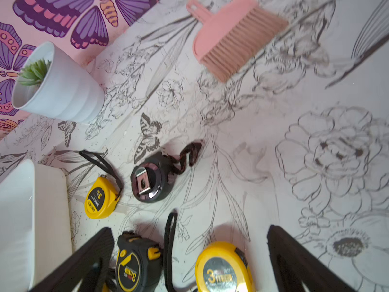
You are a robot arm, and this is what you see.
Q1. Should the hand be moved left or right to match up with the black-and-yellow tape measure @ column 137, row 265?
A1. Pretty sure it's left.

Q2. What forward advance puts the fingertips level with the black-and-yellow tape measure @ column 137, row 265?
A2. Around 5.5 cm to go.

